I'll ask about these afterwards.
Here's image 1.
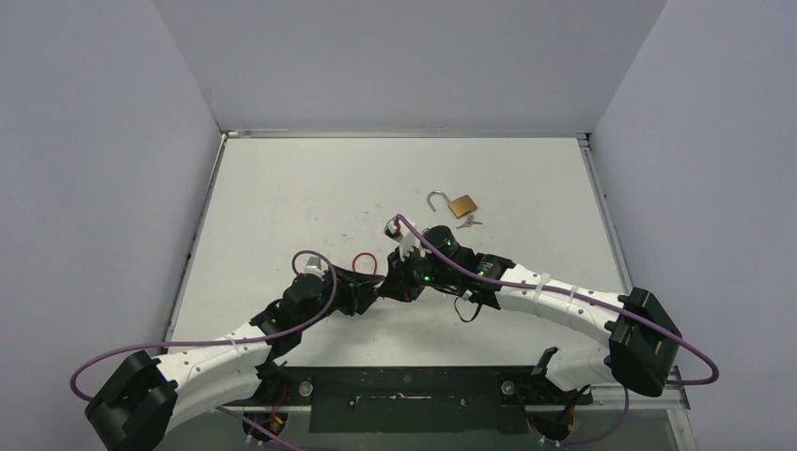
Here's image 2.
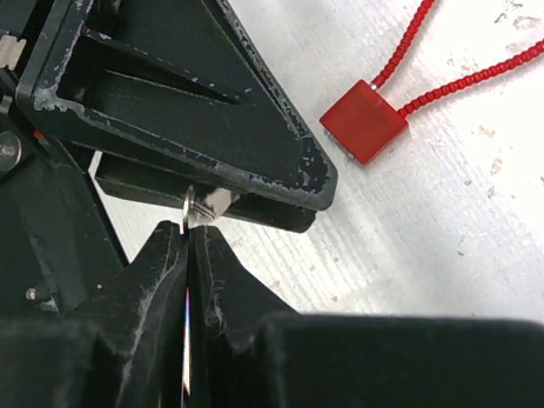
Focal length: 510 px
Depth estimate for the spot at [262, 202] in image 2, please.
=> 17.2 centimetres.
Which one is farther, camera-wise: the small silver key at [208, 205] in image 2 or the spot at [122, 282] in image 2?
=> The small silver key at [208, 205] in image 2.
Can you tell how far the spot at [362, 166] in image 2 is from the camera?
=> 28.2 centimetres.
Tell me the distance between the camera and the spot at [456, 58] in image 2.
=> 27.0 centimetres.
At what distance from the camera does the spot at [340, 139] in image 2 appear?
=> 26.8 centimetres.
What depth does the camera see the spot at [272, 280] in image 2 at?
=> 29.6 centimetres.
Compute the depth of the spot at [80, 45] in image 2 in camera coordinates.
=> 12.6 centimetres.
